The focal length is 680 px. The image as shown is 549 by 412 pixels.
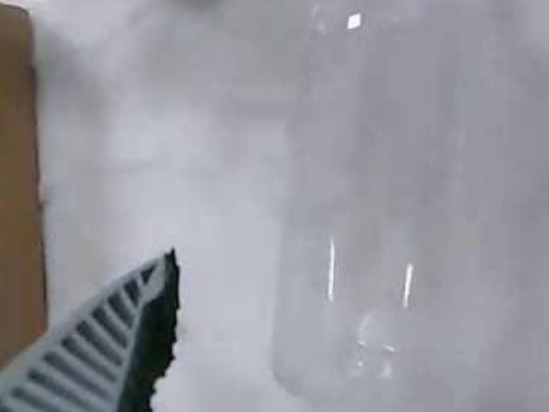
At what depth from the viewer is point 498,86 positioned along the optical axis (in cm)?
16.9

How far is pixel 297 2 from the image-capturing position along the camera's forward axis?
19.0 cm

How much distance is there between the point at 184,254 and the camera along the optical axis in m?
0.215

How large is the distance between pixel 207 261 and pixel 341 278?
0.144ft

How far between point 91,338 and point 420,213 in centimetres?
10.3

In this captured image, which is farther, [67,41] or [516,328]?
[67,41]

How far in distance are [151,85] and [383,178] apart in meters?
0.082

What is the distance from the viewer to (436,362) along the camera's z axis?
184 millimetres

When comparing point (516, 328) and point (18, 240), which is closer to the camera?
point (516, 328)

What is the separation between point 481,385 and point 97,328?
4.44 inches

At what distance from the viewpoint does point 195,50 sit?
0.206 m

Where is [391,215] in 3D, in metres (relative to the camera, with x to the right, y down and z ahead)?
(0.031, 0.002, 0.185)

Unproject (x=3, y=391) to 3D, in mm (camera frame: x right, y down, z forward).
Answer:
(-37, 25, 92)

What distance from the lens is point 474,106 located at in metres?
0.172

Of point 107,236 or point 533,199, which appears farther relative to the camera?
point 107,236

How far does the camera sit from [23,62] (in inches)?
8.97

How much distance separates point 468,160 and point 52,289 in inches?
5.89

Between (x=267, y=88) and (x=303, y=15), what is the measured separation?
23 mm

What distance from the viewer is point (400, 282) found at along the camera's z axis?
0.610 ft

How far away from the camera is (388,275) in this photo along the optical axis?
0.614ft

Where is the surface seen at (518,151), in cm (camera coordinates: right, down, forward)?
(5.9, -1.3, 16.9)
